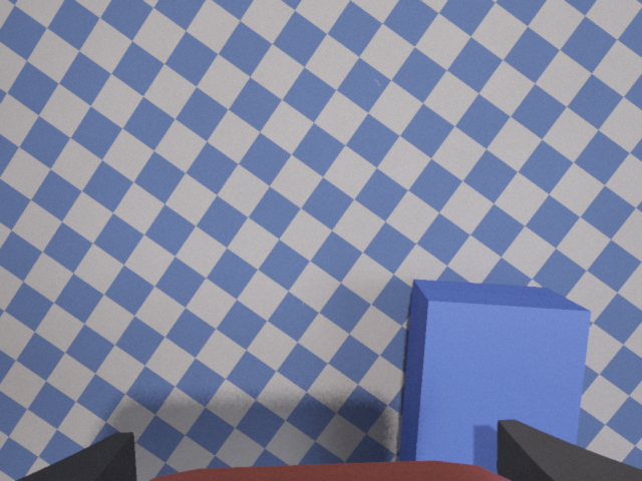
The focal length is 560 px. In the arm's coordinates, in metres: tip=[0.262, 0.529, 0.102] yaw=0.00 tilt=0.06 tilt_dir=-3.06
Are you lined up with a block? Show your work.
Block: pixel (489, 368)
Going straight down, the gripper lands at: (324, 372)
Gap right in the picture ≈ 0.051 m
Gap up in the picture ≈ 0.014 m
Picture right, in the arm's axes = (cos(yaw), sin(yaw)) = (cos(0.00), sin(0.00)) = (1.000, 0.000)
Picture up, in the arm's axes = (-sin(yaw), cos(yaw)) = (0.000, 1.000)
Move = gap right × picture right + gap up × picture up = 0.051 × (1.000, 0.000) + 0.014 × (0.000, 1.000) = (0.051, 0.014) m
Goal = tip + move = (0.262, 0.529) + (0.051, 0.014) = (0.313, 0.543) m
Length of the move = √(0.051² + 0.014²) = 0.053 m
Lined up (within 0.02 m)? 0.053 ≥ 0.02, so no
